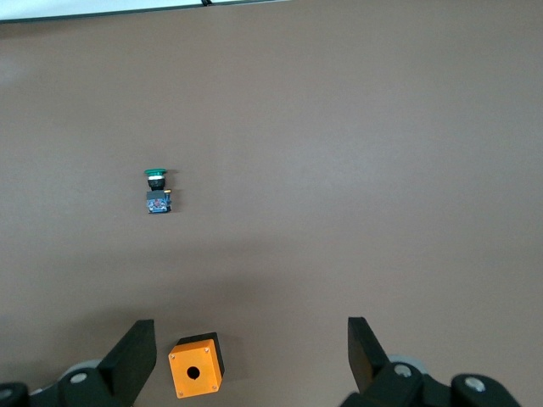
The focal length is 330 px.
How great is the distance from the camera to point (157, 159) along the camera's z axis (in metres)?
0.607

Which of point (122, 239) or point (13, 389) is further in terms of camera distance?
point (122, 239)

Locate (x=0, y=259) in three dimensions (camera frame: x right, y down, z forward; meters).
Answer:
(-0.521, 0.105, 0.621)

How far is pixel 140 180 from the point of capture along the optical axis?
60.9 centimetres

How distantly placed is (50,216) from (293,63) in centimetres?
53.8

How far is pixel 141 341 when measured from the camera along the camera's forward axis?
0.134m

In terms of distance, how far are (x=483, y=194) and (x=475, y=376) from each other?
1.929ft

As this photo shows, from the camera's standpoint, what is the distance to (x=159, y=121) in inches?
23.77

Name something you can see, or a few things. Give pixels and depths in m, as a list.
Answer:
- orange box (196, 367): 0.565 m

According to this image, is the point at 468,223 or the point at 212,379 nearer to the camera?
the point at 212,379

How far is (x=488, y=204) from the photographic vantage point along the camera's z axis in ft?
1.931

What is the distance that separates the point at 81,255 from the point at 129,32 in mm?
426

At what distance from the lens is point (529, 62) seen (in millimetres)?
578

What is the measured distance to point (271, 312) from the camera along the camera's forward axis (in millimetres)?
609

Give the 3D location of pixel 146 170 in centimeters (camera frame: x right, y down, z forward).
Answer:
(-23.6, -6.5, 60.8)

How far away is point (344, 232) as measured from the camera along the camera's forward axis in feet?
1.967

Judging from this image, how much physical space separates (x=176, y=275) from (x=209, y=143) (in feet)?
0.834
